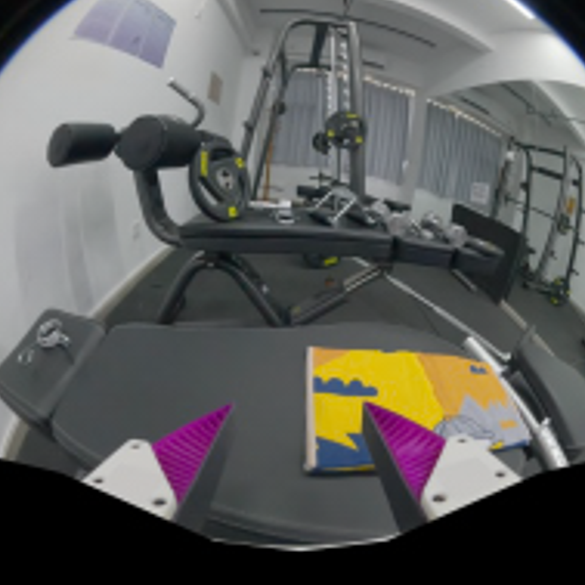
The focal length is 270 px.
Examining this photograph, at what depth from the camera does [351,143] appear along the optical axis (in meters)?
1.889

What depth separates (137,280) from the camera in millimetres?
1582

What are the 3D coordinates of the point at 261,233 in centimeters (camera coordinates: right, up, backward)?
(-8.7, 16.6, -74.8)

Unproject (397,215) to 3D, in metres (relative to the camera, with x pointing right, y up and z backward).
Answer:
(0.342, 0.258, -0.819)

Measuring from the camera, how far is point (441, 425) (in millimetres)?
270

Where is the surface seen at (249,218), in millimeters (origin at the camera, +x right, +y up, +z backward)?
(-136, 233, -819)

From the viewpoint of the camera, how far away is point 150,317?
1.272 meters

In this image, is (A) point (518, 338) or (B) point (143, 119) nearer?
(B) point (143, 119)

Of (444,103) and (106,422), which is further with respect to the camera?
(444,103)

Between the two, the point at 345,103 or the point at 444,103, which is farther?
the point at 444,103

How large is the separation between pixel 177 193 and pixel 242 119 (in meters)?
2.016

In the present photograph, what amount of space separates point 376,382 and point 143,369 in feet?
1.041

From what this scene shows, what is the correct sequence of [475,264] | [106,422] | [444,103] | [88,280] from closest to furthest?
1. [106,422]
2. [475,264]
3. [88,280]
4. [444,103]

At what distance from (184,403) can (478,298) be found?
2.531 meters

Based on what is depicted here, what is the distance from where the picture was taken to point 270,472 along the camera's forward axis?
221 millimetres

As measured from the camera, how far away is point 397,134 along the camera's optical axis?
4008 mm

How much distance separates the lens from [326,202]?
926 millimetres

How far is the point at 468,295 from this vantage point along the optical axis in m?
2.055

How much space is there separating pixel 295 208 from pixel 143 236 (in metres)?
1.204

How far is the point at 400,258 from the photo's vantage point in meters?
0.833

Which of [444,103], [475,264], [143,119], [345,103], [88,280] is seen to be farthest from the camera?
[444,103]

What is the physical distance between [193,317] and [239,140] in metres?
3.037

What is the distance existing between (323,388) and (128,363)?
0.897 feet
